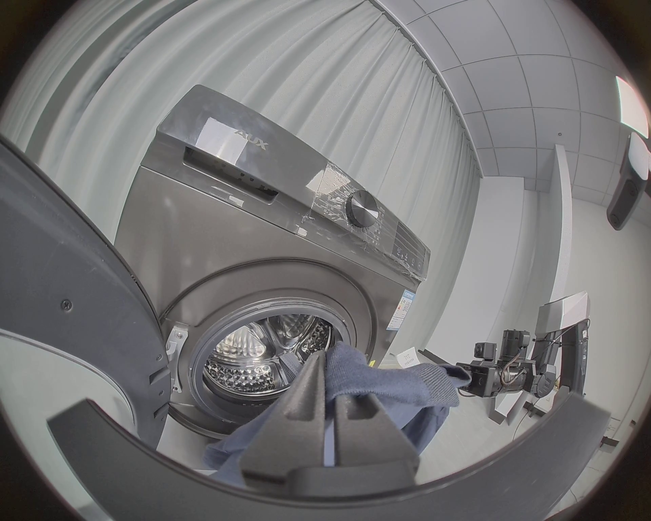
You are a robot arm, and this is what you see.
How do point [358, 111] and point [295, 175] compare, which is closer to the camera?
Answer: point [295, 175]
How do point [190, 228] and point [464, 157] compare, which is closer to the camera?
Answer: point [190, 228]
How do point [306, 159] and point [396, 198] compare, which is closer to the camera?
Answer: point [306, 159]
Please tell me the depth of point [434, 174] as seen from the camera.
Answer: around 131.4 cm
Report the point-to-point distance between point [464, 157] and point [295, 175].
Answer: around 255.5 cm
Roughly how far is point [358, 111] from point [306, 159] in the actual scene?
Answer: around 98.6 cm
